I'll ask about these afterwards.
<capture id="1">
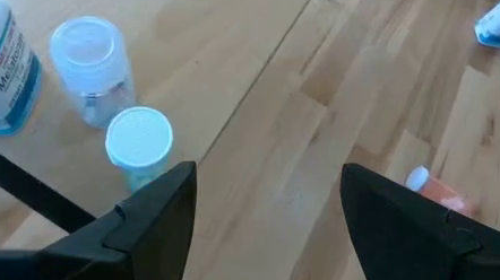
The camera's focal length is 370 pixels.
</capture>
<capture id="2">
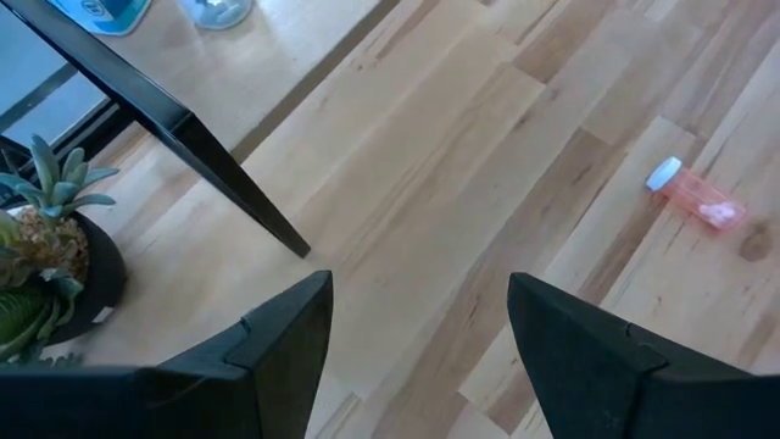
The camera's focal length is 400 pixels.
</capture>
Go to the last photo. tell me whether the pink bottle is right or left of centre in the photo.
Right.
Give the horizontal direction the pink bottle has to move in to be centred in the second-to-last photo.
Left.
